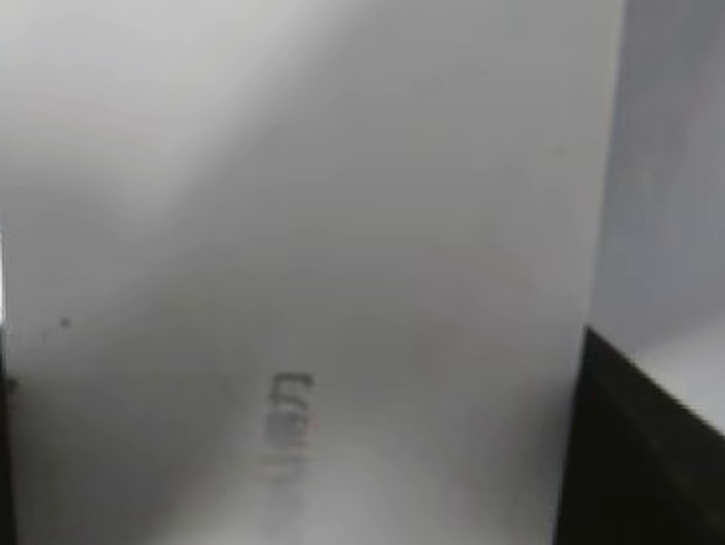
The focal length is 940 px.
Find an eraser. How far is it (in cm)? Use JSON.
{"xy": [288, 194], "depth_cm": 10.1}
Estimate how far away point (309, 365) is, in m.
0.11
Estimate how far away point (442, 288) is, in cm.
10.3
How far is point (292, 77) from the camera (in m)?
0.10
